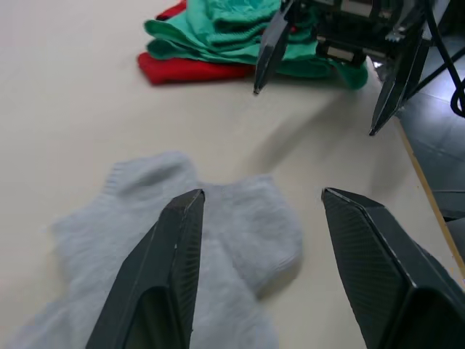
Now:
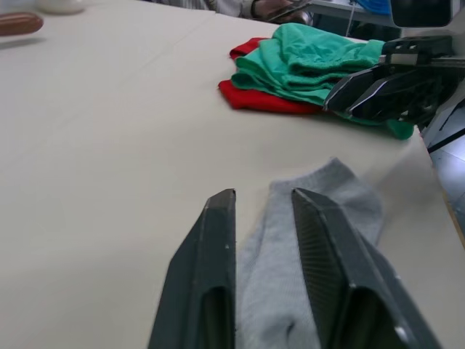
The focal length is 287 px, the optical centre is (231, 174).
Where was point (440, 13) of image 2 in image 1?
out of view
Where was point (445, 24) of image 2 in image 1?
out of view
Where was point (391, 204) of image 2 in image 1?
[342, 173]
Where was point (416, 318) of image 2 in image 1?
on the gripper
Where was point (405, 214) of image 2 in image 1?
[360, 182]
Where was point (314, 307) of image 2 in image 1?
on the gripper
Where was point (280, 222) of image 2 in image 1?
hidden
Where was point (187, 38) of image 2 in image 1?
[109, 11]
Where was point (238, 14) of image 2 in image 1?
out of view
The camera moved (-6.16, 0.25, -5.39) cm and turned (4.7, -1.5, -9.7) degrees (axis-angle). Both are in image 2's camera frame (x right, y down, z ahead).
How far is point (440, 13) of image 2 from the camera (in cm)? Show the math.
Match in image 1: out of view, so can't triangulate
Depth by eye: about 20.0 cm
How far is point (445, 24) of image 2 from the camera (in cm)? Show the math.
Match in image 1: out of view, so can't triangulate
Depth by eye: about 20.2 cm
